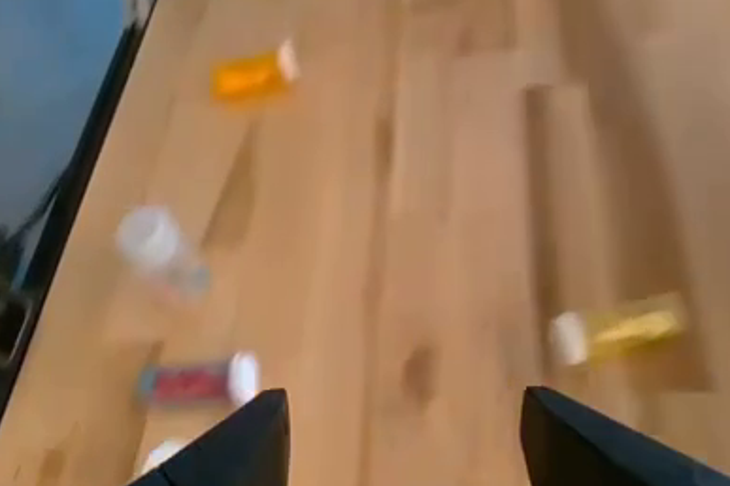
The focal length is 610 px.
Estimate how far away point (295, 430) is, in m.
0.332
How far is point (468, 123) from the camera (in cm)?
42.1
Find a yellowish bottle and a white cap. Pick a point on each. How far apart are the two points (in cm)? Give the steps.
Yellowish bottle: pixel (251, 78), depth ≈ 46.3 cm
White cap: pixel (146, 238), depth ≈ 33.5 cm
Gap across the image ≈ 14.1 cm
Depth gap = 46.3 − 33.5 = 12.8 cm
Distance = √(gap across the image² + depth gap²) = √(14.1² + 12.8²) = 19.0 cm
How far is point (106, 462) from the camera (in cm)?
33.9
